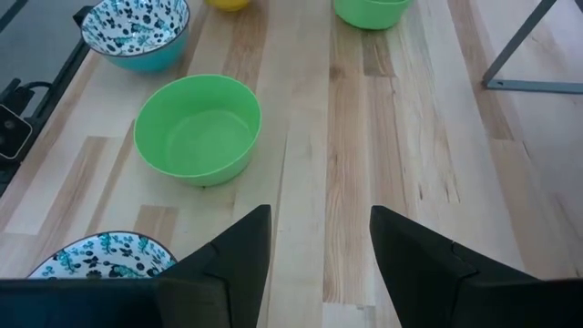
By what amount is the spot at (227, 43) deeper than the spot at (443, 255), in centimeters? 32.9 centimetres
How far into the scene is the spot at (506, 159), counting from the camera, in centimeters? 30.7 centimetres
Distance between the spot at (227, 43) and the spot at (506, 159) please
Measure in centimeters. 36.2 centimetres
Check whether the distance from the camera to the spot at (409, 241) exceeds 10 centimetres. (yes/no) no
